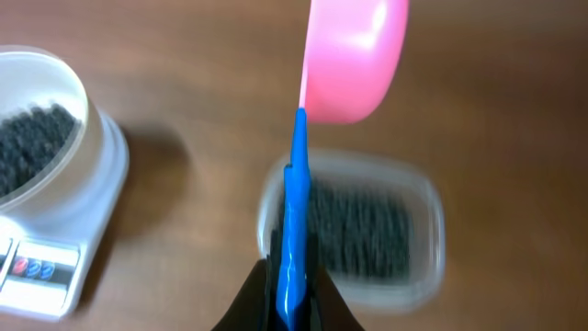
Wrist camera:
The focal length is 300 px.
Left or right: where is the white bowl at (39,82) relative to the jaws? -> left
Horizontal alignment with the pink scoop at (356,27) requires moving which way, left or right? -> right
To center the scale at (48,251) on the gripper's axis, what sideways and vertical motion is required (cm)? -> 24.5 centimetres left, 13.1 centimetres down
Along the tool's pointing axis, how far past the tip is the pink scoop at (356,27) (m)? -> 0.057 metres
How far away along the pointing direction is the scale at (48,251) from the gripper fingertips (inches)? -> 6.3 inches
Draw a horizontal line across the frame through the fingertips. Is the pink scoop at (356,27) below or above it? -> above
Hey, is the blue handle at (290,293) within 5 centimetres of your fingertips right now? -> yes
